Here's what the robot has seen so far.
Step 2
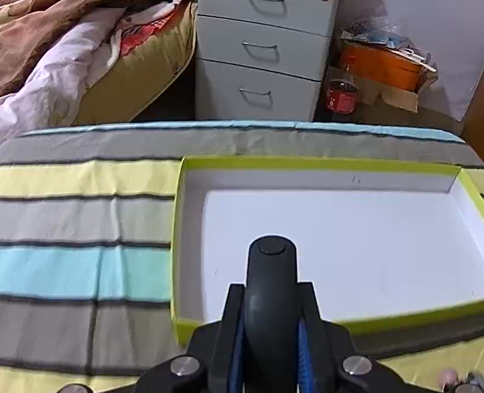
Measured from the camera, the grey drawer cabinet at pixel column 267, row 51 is 98.8 centimetres away.
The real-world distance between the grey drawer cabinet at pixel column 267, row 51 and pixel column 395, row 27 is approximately 51.5 centimetres.
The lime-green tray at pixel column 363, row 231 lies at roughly 30.1 centimetres from the camera.
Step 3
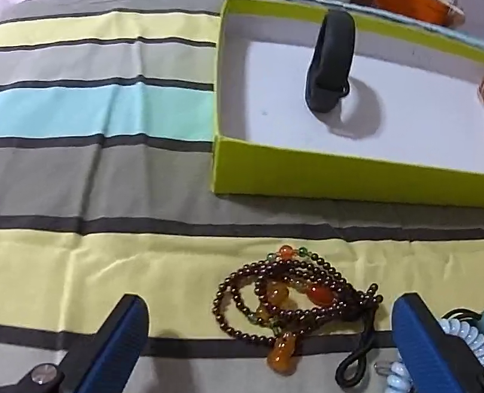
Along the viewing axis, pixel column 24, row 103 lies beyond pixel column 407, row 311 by 9.4 centimetres.
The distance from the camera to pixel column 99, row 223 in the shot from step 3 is 15.3 centimetres.
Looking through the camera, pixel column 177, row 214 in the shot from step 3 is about 16.1 centimetres away.
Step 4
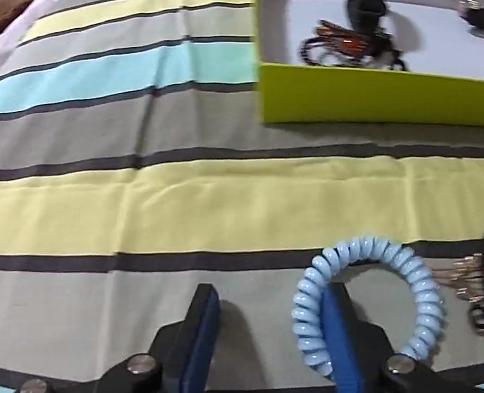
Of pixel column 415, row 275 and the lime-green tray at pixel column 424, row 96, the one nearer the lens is pixel column 415, row 275.
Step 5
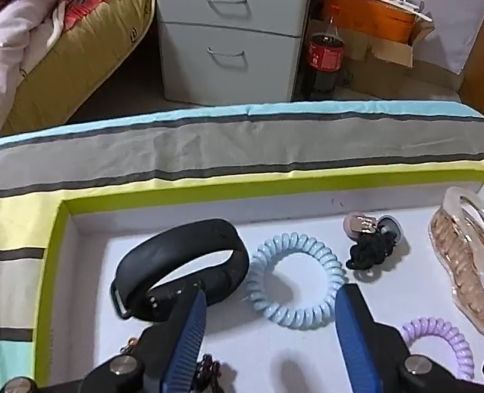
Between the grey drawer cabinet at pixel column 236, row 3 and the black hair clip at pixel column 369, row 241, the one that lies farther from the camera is the grey drawer cabinet.
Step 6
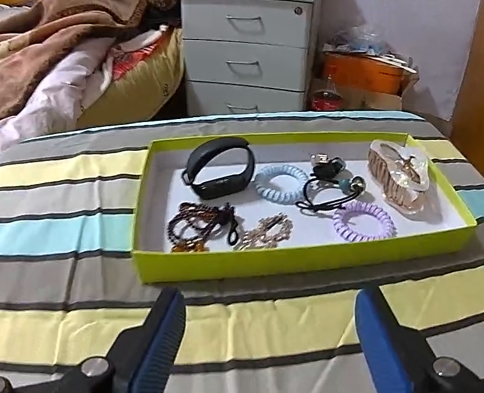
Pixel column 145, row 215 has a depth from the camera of 30.4 centimetres.
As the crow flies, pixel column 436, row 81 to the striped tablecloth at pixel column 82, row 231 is 149.6 centimetres.
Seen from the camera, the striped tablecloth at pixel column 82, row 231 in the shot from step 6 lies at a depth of 30.4 centimetres.
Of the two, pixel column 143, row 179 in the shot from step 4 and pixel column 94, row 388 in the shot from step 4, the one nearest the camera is pixel column 94, row 388 in the shot from step 4.
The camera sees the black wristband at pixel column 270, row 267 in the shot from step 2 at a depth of 10.0 centimetres.
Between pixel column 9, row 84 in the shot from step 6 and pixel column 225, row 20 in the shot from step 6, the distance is 61.9 centimetres.
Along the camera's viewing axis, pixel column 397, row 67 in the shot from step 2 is 111.8 centimetres out.
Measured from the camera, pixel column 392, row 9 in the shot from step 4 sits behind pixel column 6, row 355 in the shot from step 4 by 11.9 centimetres.
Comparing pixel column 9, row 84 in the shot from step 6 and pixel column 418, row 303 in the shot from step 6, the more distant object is pixel column 9, row 84 in the shot from step 6.
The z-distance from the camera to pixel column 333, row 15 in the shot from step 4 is 23.2 centimetres.
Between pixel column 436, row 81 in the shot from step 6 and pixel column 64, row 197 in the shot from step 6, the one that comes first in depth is pixel column 64, row 197 in the shot from step 6.
